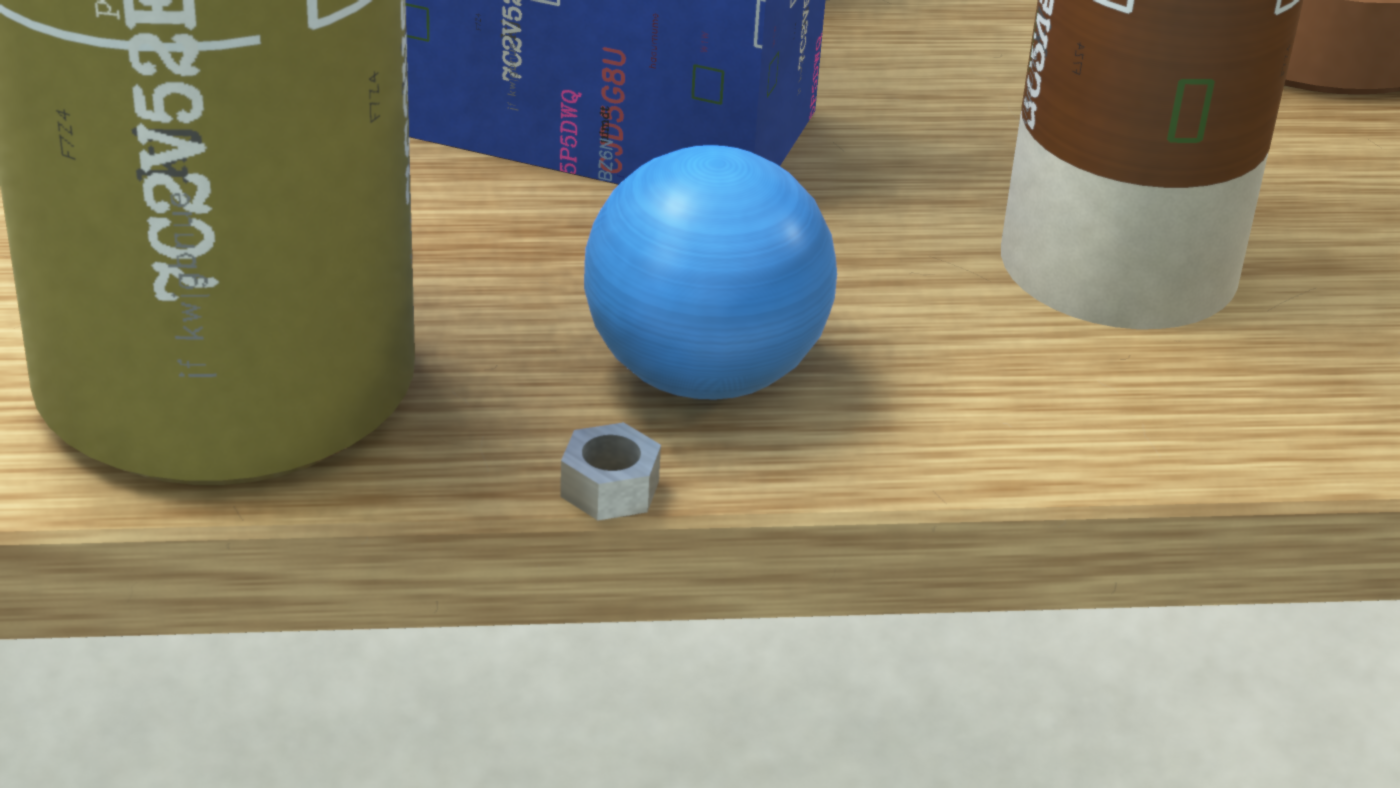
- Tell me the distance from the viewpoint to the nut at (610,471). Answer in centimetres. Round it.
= 49
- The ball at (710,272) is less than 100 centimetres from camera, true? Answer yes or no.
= Yes
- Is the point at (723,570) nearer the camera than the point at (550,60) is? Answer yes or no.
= Yes
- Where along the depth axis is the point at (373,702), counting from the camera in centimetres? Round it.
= 170
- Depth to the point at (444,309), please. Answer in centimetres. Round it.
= 55
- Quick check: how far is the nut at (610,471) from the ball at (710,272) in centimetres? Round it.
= 5
